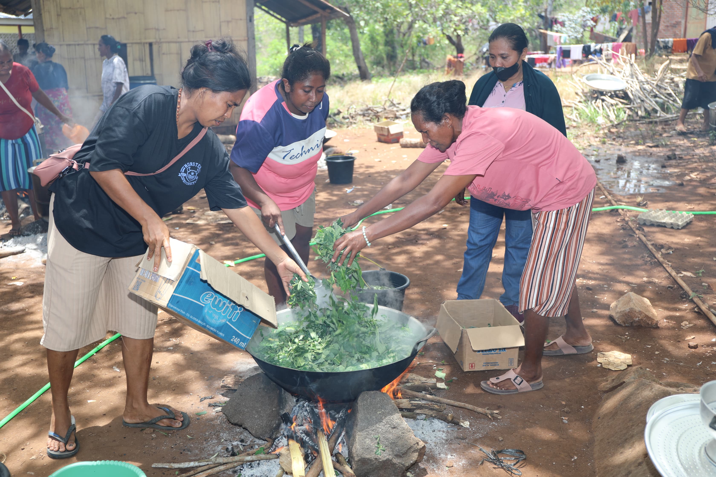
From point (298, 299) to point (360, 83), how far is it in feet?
56.7

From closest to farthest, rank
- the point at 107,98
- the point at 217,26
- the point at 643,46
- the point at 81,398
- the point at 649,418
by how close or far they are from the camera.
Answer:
the point at 649,418
the point at 81,398
the point at 107,98
the point at 217,26
the point at 643,46

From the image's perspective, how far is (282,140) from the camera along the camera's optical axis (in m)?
3.57

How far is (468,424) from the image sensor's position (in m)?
3.16

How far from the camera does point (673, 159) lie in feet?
29.2

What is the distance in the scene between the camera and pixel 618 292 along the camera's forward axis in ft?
15.7

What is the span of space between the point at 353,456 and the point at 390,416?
0.86 feet

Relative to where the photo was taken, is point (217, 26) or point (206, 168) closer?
point (206, 168)

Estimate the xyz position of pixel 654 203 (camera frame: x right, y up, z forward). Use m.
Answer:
(3.73, 0.44, 6.91)

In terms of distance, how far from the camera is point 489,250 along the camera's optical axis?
13.1ft

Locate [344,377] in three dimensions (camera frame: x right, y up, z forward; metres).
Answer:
(-0.07, -0.69, 2.71)

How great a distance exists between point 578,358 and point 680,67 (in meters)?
12.5

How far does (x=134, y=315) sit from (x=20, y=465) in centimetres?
99

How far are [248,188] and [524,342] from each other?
2.06m

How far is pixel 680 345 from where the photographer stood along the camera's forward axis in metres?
3.89

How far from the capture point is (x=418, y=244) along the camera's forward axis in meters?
6.18

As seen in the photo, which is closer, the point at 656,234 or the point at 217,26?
the point at 656,234

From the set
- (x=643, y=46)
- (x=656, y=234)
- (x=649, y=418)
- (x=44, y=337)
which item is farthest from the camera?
(x=643, y=46)

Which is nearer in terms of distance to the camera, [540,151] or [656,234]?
[540,151]

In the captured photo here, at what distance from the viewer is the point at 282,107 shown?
3508 mm

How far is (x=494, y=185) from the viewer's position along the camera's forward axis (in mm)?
3115

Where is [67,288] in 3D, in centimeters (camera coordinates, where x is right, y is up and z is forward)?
(-140, -24, 264)

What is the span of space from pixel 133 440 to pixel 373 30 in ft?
75.6
